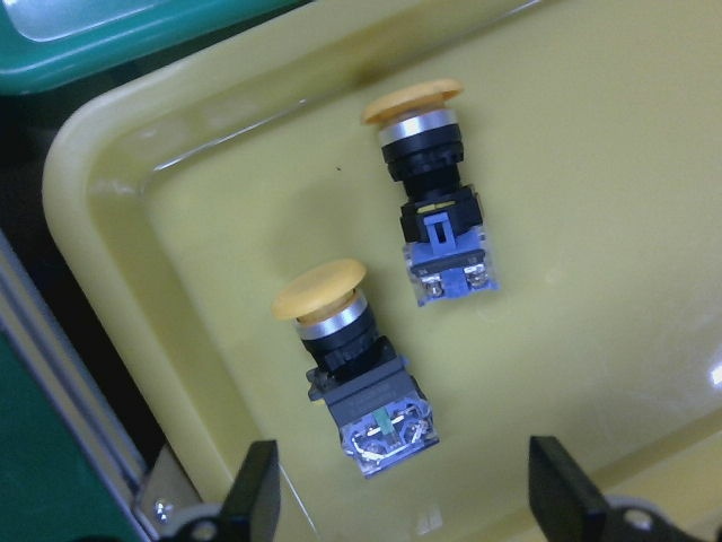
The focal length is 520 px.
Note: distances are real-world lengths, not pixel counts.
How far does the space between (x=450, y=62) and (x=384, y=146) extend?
0.051 metres

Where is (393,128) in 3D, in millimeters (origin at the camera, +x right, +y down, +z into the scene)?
(10, -50, 185)

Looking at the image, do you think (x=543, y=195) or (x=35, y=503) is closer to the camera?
(x=35, y=503)

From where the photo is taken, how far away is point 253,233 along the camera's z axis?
211 millimetres

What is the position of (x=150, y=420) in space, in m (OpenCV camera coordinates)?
(-0.078, 0.055, 0.193)

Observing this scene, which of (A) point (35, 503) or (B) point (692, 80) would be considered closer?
(A) point (35, 503)

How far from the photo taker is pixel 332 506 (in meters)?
0.234

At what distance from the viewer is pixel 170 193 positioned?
20.4 centimetres

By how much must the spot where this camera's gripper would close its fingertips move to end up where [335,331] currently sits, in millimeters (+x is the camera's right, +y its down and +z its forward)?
(-22, -36, 27)

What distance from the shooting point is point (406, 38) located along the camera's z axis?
7.66 inches

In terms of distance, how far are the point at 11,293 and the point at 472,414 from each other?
7.17 inches

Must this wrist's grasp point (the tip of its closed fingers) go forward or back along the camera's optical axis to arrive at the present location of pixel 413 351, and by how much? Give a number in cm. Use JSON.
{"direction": "forward", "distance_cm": 6.8}

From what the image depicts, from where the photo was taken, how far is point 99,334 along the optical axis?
0.201 meters

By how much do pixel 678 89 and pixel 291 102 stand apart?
16.5 centimetres

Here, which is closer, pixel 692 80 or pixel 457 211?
pixel 457 211

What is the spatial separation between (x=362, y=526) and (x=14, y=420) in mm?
154

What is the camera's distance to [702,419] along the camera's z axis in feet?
0.820

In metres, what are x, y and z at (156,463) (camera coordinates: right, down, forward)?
(-0.070, 0.065, 0.178)

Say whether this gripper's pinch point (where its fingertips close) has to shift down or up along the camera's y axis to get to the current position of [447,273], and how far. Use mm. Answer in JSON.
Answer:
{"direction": "up", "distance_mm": 57}

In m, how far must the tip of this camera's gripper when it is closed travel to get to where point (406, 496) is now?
0.090

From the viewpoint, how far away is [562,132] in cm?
22.0

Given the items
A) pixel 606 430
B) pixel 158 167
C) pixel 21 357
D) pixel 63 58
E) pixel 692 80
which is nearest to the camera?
pixel 21 357

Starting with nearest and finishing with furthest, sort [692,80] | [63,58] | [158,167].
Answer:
[63,58]
[158,167]
[692,80]

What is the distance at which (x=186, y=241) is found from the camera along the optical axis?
0.208 metres

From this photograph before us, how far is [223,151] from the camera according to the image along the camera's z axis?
204mm

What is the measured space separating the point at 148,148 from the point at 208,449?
111 mm

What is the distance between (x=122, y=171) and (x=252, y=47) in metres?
0.063
